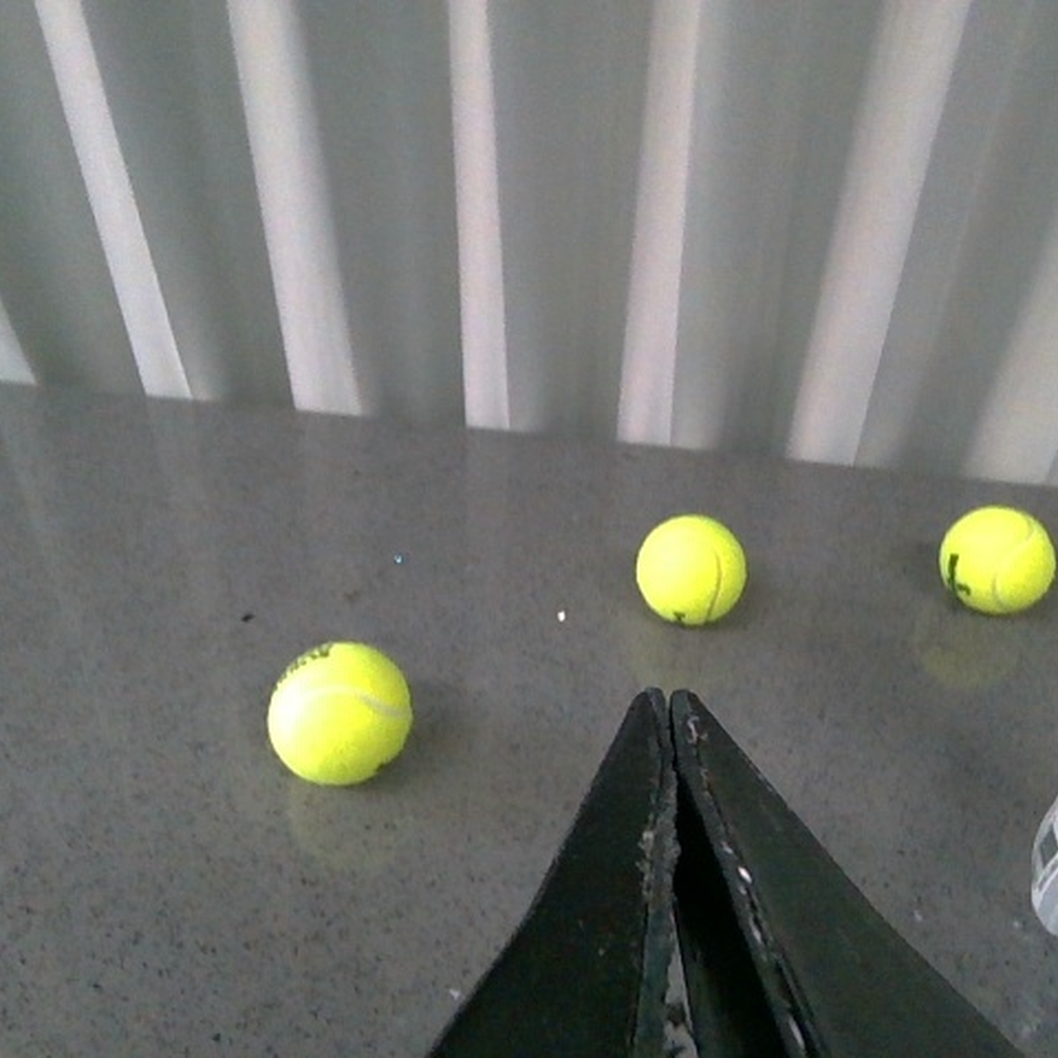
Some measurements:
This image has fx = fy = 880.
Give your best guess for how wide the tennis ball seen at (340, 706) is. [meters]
The width across the tennis ball seen at (340, 706) works out to 0.065 m.
